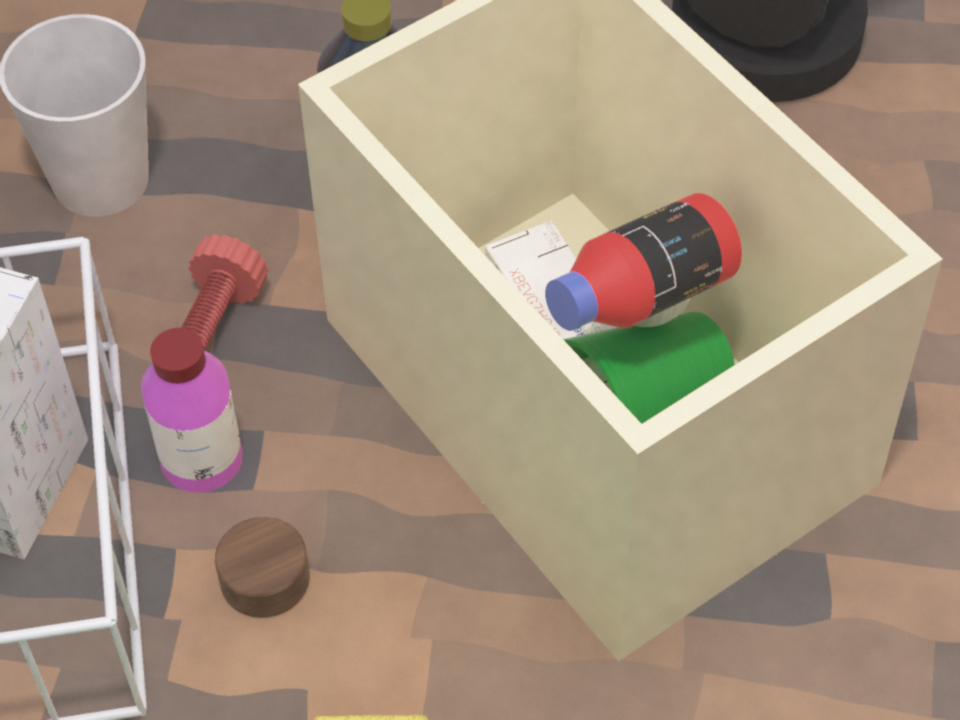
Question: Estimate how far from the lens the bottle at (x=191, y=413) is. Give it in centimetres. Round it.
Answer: 117 cm.

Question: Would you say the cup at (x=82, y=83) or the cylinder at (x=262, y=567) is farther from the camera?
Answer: The cup.

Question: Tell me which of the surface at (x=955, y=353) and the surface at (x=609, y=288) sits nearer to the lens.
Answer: The surface at (x=609, y=288).

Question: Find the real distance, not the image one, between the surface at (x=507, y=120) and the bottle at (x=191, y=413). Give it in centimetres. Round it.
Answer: 27 cm.

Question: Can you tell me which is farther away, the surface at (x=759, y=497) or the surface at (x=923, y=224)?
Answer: The surface at (x=923, y=224).

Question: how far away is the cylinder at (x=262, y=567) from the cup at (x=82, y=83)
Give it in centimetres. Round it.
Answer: 38 cm.

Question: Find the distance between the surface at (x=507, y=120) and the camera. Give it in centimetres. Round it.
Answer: 126 cm.

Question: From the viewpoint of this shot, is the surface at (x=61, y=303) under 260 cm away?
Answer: Yep.

